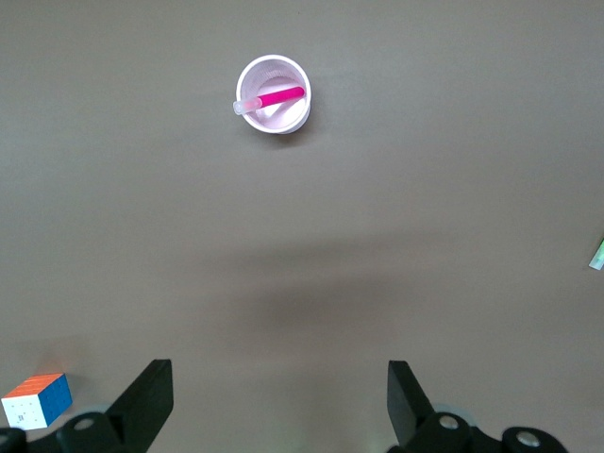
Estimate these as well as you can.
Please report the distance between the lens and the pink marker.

422 millimeters

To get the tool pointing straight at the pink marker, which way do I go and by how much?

left: 63 millimeters / up: 180 millimeters

